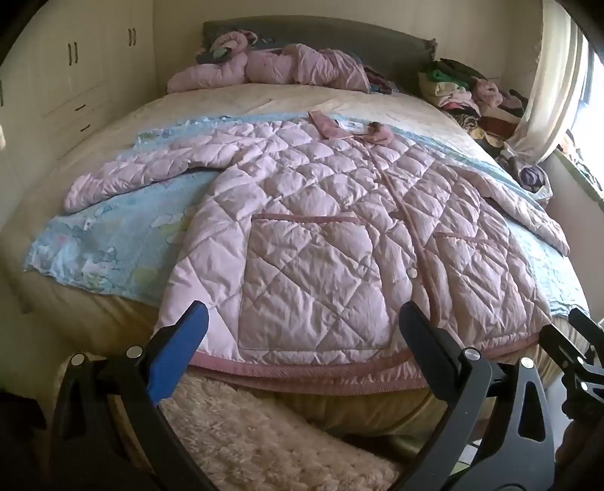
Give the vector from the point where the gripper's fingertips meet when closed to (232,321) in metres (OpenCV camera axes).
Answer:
(-0.066, 0.042, 0.077)

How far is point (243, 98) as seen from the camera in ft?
3.121

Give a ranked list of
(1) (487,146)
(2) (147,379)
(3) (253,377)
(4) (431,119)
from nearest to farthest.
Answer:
1. (2) (147,379)
2. (3) (253,377)
3. (4) (431,119)
4. (1) (487,146)

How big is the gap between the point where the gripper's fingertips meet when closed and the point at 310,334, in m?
0.087

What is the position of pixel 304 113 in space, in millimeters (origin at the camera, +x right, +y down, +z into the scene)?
(8, -402, 657)

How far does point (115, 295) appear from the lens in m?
0.227

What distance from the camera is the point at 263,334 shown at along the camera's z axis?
201 millimetres

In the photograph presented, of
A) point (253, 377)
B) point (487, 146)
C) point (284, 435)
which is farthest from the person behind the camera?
point (487, 146)

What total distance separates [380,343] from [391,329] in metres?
0.019

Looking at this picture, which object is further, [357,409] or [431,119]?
[431,119]

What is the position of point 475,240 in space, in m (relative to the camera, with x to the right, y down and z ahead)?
(0.270, -0.001, 0.289)

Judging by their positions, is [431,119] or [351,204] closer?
[351,204]

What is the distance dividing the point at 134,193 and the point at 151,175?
5.0 centimetres

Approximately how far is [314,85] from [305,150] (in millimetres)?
1128

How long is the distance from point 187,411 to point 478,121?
2.123 metres

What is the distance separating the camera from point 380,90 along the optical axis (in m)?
1.302

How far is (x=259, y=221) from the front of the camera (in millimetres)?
282

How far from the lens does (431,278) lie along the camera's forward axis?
0.243 metres

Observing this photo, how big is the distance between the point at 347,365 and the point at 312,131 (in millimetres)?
514

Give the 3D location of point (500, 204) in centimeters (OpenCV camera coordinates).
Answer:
(48.3, -8.7, 40.5)

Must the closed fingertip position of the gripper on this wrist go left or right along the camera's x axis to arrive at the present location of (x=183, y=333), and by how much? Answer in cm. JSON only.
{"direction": "left", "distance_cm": 4.9}

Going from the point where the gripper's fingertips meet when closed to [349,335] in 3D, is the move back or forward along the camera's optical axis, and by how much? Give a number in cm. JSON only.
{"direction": "forward", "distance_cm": 7.2}

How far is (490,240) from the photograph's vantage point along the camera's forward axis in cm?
30.1

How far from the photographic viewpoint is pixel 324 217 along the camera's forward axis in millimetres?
292

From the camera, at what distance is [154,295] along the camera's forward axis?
23.9 cm

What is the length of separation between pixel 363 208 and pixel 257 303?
0.191 metres

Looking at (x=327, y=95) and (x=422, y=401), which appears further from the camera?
(x=327, y=95)
